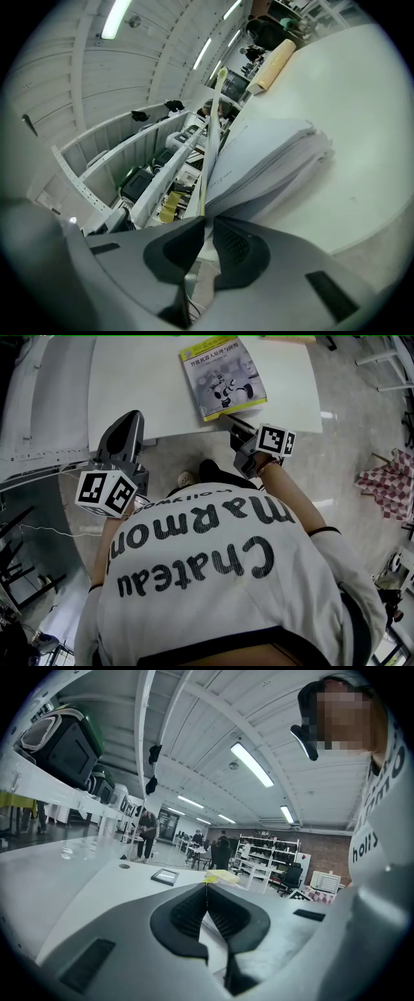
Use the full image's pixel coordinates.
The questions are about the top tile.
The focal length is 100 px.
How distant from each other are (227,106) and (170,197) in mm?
2554

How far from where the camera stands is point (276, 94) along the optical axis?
0.537ft

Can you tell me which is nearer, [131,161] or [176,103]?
[131,161]

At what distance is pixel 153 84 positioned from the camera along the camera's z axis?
1837 mm

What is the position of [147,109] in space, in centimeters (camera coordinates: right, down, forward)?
(-86.1, -81.8, 113.8)

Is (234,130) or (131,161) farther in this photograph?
(131,161)

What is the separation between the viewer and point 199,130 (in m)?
1.32

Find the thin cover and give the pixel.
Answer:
[211, 142]

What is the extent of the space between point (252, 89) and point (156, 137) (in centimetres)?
115.2

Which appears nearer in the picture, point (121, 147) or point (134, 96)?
point (121, 147)

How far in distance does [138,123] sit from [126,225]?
1440 mm

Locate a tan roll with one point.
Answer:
(271,64)

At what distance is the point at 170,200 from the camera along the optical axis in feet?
7.01

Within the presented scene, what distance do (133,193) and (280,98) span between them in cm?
84.3

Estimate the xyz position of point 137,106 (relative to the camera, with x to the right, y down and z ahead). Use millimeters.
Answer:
(-1783, -1516, 1876)

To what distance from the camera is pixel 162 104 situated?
138.2 centimetres

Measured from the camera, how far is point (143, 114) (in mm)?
895

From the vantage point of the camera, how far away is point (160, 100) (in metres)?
2.52

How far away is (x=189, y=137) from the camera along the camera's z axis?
1.27 metres
